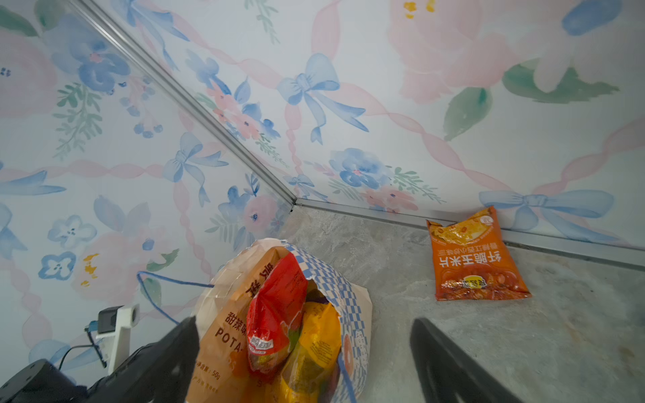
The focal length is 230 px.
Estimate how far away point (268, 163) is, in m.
0.78
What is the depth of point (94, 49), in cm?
52.2
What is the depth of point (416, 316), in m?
0.44
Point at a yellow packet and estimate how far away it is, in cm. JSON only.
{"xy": [313, 335], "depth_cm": 32.7}
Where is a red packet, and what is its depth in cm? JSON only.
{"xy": [276, 306], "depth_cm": 34.1}
